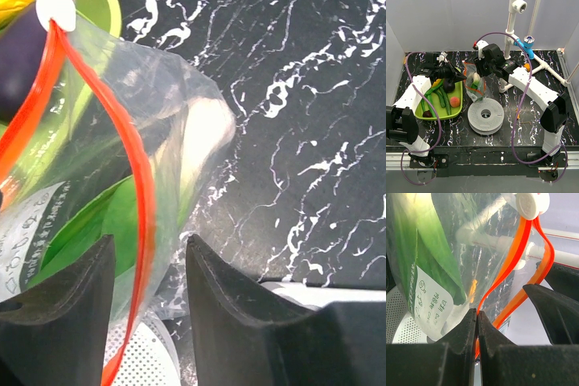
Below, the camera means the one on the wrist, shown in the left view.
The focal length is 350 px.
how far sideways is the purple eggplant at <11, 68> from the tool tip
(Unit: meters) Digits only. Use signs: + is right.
-0.120

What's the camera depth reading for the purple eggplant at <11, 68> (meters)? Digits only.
0.315

